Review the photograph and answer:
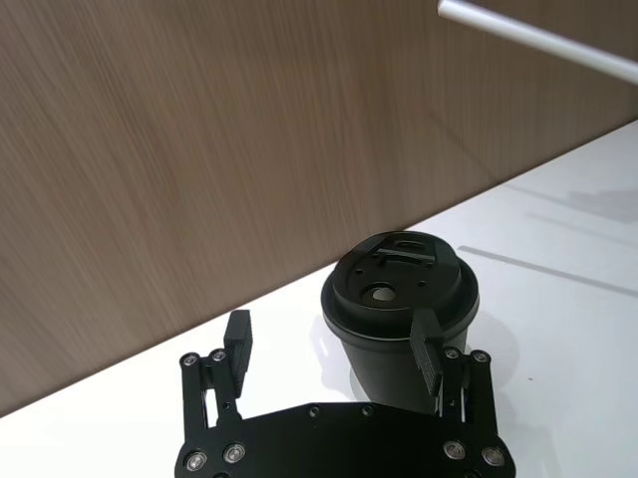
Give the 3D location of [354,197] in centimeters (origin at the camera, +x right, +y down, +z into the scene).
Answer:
(3.6, -3.8, 42.4)

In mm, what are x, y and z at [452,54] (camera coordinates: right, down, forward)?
(141, -193, 420)

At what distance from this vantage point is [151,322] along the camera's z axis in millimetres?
359

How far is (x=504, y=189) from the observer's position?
545 mm

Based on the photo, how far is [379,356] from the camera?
188mm

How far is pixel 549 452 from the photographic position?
22.6 centimetres

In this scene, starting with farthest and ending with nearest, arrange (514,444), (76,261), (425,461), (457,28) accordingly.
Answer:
(457,28)
(76,261)
(514,444)
(425,461)

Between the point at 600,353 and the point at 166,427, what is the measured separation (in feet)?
1.07

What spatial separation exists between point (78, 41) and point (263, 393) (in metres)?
0.28

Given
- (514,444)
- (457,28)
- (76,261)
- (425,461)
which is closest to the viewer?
(425,461)

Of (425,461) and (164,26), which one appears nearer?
(425,461)

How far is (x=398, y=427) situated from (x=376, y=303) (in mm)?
70

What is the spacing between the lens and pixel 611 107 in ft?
2.04

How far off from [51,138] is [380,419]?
28.1 cm

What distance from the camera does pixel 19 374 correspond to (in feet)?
1.04

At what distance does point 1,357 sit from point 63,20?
10.08 inches

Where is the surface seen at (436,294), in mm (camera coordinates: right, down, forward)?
(57, 30, 192)

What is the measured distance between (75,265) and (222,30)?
0.22 meters

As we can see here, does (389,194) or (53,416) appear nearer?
(53,416)

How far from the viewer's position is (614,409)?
244 mm

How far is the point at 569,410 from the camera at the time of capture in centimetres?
24.7

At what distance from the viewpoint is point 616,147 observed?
611 millimetres

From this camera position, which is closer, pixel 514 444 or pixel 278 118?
pixel 514 444
